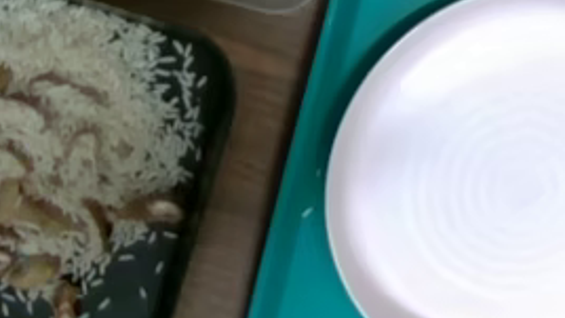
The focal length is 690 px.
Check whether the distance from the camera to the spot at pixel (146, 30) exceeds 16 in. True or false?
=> false
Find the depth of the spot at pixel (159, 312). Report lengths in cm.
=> 32.9 cm
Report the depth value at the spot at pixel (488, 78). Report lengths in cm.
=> 29.2 cm
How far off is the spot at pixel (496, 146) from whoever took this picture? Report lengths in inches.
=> 11.8 in
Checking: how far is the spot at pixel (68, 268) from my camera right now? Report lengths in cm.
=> 32.2 cm
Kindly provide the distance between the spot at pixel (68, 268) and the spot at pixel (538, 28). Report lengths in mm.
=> 234 mm
